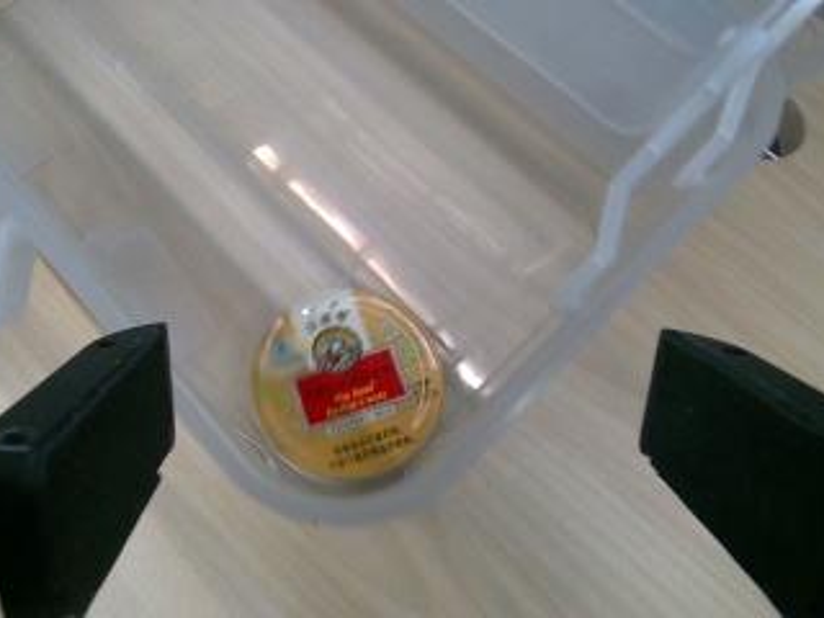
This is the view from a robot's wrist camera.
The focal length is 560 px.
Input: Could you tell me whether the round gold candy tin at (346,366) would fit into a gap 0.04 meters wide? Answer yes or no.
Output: no
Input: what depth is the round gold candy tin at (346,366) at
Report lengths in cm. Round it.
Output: 20
